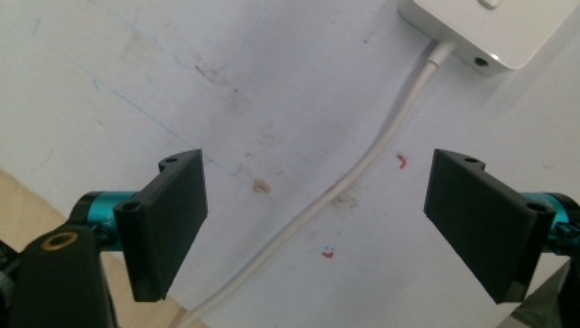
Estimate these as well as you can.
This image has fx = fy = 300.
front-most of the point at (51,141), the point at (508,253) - the point at (508,253)
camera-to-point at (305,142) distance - 23.3 cm
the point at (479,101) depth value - 21.2 cm
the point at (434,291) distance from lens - 23.9 cm
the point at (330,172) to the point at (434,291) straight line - 12.9 cm
